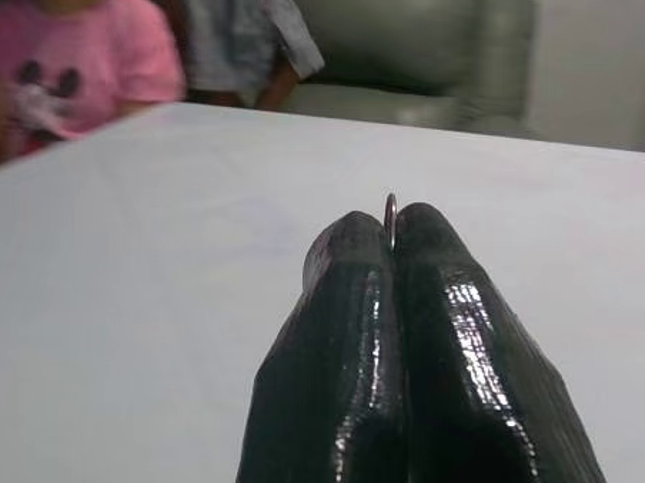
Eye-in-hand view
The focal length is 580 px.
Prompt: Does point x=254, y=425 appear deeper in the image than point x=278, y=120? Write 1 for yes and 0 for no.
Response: 0

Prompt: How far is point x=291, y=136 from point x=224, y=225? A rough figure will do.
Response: 0.39 m

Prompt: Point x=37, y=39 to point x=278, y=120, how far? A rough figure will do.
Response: 0.45 m

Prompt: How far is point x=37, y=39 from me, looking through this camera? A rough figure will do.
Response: 0.95 m

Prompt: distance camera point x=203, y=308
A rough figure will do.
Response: 0.32 m

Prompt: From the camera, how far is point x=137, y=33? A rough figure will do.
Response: 0.94 m

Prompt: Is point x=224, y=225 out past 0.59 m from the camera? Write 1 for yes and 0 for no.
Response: 0

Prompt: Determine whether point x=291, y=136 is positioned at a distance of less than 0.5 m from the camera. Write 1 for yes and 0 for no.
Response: 0

